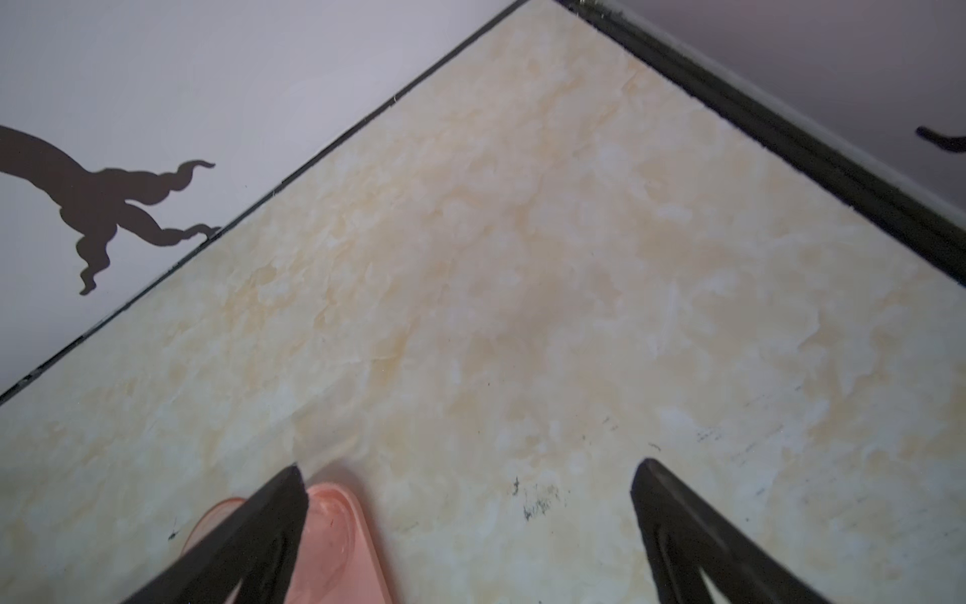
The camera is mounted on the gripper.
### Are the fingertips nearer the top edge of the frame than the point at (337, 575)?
Yes

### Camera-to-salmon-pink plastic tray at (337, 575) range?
23.5 cm

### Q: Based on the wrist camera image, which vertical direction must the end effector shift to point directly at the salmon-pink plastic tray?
Down

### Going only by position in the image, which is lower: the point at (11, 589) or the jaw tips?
The point at (11, 589)

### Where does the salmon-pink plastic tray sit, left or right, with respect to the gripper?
Left

